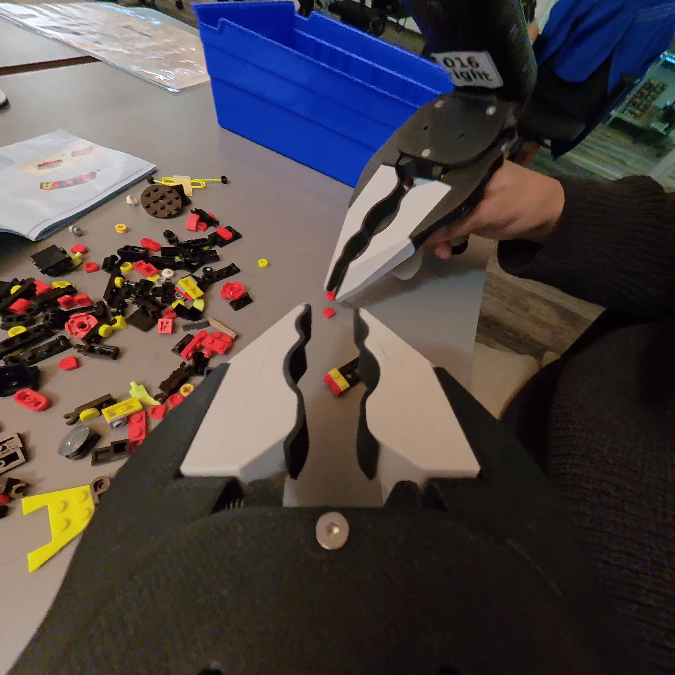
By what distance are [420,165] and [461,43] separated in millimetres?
60

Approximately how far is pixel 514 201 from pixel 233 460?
249mm

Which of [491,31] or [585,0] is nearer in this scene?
[491,31]

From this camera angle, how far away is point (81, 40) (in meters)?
0.403

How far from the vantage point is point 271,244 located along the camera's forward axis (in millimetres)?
266

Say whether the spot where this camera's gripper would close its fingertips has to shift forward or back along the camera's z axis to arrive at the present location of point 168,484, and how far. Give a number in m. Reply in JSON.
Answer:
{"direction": "back", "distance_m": 0.092}

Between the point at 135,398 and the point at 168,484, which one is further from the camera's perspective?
the point at 135,398

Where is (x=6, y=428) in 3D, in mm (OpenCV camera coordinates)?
(-169, 47, 145)

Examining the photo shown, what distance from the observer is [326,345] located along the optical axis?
0.218 meters

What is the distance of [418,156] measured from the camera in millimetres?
192

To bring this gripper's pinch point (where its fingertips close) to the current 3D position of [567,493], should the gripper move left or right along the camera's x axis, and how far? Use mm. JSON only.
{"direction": "right", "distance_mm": 134}

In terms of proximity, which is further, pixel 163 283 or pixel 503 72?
pixel 163 283

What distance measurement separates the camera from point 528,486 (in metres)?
0.061

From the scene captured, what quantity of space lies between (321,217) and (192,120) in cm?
22.4

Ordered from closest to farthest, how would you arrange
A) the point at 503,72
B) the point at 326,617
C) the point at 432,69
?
the point at 326,617 < the point at 503,72 < the point at 432,69

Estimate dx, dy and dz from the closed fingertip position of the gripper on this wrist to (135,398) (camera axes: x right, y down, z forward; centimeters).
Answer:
(-11.5, 4.9, 0.8)

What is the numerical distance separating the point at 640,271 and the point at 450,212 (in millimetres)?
183

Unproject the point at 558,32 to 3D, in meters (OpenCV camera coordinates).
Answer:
(1.238, -1.708, 1.586)

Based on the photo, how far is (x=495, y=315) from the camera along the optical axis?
53.17 inches

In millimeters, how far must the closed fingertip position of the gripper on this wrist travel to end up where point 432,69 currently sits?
441

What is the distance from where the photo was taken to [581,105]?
5.564 feet

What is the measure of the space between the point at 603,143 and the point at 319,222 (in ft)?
17.538

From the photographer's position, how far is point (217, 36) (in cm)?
28.6

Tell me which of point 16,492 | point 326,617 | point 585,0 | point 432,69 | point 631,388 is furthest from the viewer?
point 585,0

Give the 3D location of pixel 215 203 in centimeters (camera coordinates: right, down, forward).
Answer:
(-12.0, -13.3, 28.0)

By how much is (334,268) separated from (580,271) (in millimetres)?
214

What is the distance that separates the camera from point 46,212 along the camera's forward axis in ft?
0.719
